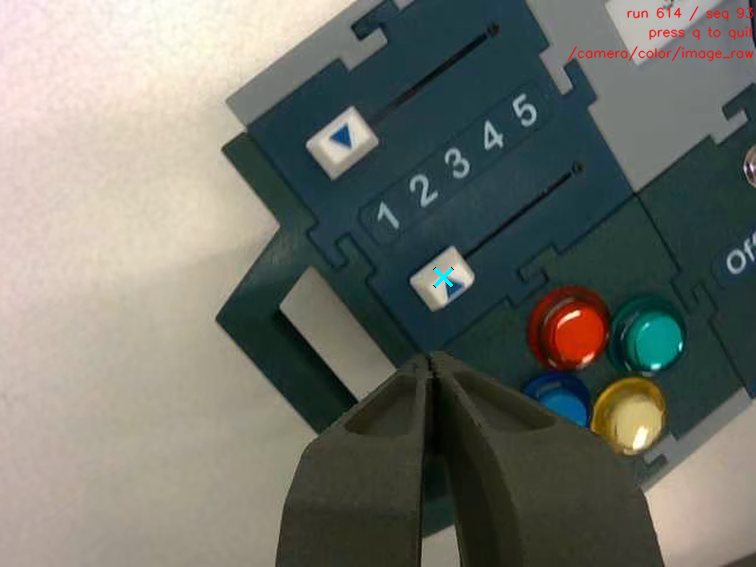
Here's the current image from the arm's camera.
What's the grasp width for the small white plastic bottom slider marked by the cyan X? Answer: Around 19 mm across.
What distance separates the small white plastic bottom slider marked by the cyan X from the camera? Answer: 166 mm.
